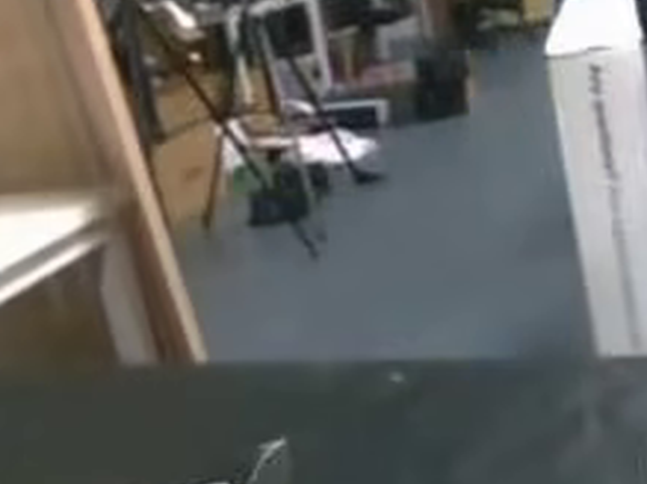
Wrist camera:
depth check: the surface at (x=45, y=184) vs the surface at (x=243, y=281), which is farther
The surface at (x=243, y=281).
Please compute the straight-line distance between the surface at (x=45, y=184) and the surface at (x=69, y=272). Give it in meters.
About 0.34 meters.
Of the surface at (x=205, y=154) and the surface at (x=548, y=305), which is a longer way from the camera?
The surface at (x=205, y=154).
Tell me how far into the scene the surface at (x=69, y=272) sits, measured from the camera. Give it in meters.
About 1.46 meters.
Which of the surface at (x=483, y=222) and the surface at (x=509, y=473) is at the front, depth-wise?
The surface at (x=509, y=473).
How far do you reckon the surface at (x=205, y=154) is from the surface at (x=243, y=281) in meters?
About 1.15 meters.
